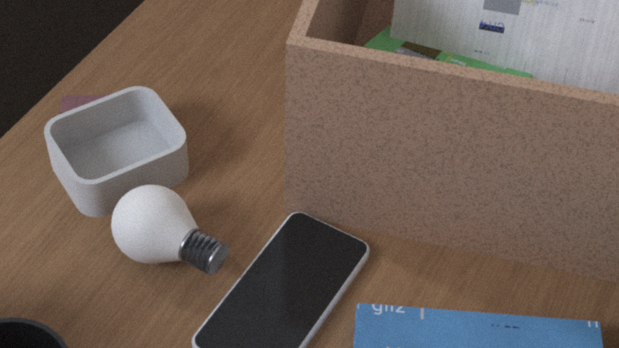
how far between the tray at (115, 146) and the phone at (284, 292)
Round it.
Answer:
20 centimetres
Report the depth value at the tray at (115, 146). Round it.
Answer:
83 centimetres
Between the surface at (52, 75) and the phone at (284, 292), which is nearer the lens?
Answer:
The phone at (284, 292)
